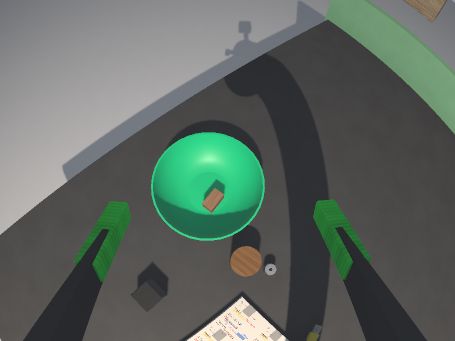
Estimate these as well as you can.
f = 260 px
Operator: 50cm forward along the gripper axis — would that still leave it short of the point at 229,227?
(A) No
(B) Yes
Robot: A
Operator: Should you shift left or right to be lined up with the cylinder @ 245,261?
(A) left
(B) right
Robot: B
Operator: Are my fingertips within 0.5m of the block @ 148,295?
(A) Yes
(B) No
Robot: A
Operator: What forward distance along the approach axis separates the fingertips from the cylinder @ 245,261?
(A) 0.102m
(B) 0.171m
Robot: B
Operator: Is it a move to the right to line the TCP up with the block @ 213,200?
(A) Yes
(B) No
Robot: B
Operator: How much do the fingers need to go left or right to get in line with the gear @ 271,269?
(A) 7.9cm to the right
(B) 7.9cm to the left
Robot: A
